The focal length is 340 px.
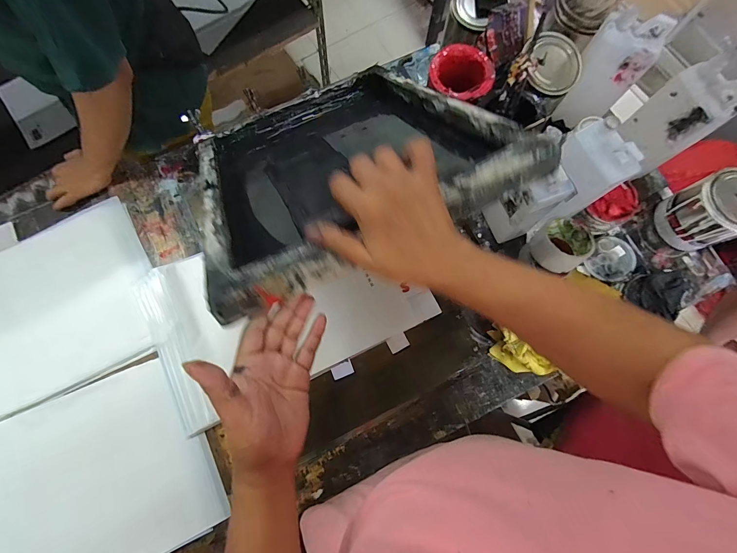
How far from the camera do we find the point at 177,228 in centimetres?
68.5

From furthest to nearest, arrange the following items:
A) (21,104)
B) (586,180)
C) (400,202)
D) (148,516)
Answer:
(21,104) → (148,516) → (586,180) → (400,202)

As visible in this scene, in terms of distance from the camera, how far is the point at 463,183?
0.35m

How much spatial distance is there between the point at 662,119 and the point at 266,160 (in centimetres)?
68.0

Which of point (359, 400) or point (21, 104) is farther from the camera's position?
point (21, 104)

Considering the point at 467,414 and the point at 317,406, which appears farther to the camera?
the point at 317,406

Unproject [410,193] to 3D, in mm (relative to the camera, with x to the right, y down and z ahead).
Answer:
(38, -75, 302)

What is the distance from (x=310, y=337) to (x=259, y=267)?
93mm

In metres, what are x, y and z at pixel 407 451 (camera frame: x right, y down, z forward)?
(0.067, 0.303, 0.581)

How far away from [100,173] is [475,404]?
840 mm

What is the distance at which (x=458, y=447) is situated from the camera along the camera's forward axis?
402 mm

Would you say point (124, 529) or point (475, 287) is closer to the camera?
point (475, 287)

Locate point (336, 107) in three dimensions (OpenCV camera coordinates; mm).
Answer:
(-68, -354, 704)

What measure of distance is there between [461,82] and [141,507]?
3.037ft

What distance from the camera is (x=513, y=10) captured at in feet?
1.91

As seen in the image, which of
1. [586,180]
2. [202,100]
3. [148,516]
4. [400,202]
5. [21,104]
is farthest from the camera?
[21,104]

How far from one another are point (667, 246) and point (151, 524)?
1057mm

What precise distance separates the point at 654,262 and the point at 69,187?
3.839ft

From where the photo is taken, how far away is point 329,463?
58.2 centimetres

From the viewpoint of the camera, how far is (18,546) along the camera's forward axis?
0.52 meters

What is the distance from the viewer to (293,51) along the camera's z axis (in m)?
1.79

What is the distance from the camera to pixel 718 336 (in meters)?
1.33

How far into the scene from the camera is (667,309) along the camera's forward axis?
0.60 m
